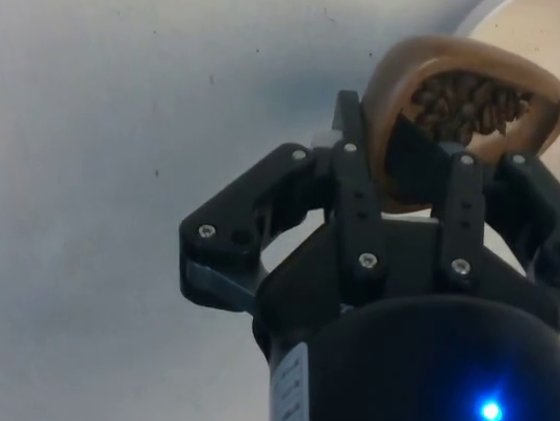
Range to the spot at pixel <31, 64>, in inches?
14
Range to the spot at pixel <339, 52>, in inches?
14
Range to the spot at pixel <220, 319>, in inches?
18
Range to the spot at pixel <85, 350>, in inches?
19
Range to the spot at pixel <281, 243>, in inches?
17
